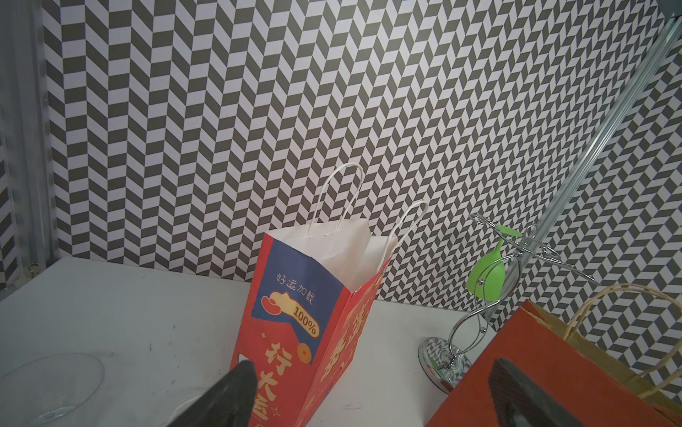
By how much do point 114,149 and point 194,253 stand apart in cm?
20.2

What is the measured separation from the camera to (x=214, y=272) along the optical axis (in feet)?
1.69

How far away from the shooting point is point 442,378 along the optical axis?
1.713ft

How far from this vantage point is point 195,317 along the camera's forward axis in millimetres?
417

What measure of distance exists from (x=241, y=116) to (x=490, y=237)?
0.71 metres

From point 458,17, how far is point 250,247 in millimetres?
586

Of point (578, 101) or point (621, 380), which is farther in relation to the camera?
point (578, 101)

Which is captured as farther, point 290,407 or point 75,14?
point 75,14

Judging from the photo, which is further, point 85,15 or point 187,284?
point 187,284

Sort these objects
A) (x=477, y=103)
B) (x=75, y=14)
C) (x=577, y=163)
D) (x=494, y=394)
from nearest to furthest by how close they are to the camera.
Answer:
(x=494, y=394), (x=75, y=14), (x=477, y=103), (x=577, y=163)

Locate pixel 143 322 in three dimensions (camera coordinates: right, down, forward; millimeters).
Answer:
(-348, 137, 377)

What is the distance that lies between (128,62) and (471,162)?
65.7cm

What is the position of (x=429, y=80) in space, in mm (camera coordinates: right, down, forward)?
(133, -278, 475)

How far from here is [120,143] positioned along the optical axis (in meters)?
0.37

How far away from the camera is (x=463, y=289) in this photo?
0.81 metres

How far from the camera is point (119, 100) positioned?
0.35m

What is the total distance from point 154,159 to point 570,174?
1026 millimetres

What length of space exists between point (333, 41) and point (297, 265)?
369mm

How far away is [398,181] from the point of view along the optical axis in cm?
55.4

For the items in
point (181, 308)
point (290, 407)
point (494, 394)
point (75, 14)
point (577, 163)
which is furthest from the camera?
point (577, 163)

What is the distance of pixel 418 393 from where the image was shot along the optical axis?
485mm

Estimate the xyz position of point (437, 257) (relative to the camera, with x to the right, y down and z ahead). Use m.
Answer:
(0.222, 0.076, 0.706)

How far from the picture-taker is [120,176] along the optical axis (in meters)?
0.39
